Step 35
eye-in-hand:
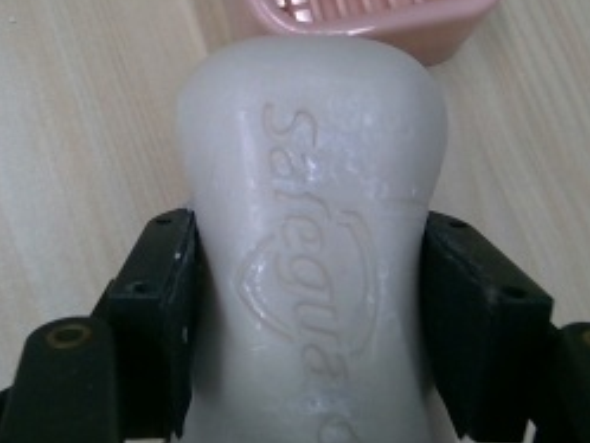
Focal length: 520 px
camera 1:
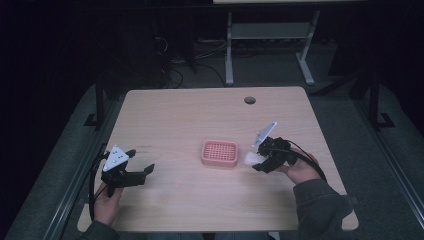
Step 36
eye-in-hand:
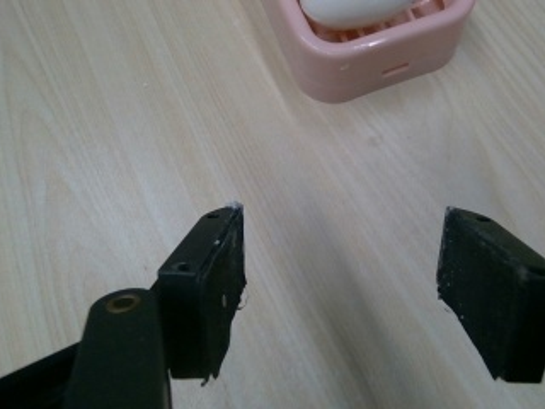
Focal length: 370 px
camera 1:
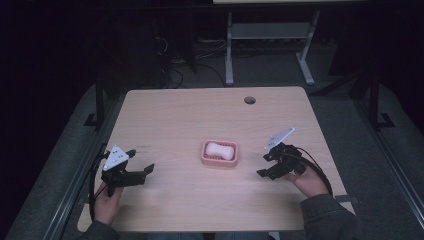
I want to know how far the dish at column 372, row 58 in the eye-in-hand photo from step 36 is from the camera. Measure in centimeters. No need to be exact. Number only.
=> 16
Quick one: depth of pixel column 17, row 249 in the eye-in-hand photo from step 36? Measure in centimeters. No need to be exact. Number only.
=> 18
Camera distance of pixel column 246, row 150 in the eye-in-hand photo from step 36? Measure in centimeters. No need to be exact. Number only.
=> 18
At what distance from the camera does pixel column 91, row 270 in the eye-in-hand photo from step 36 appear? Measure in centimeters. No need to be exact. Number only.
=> 17
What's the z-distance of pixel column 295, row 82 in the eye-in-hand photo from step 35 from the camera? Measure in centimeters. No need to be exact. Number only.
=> 7
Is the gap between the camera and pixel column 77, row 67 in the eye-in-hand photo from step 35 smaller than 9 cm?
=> no
